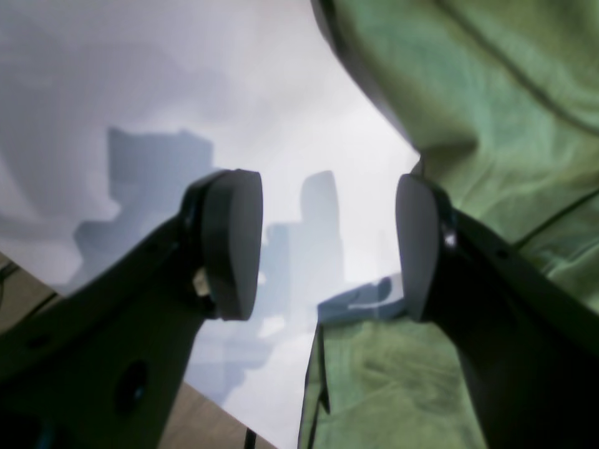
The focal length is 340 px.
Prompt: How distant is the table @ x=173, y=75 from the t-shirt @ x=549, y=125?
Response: ~7.1 in.

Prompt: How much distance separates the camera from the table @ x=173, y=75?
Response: ~6.0 in.

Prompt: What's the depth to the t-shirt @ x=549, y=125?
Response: ~6.4 in.

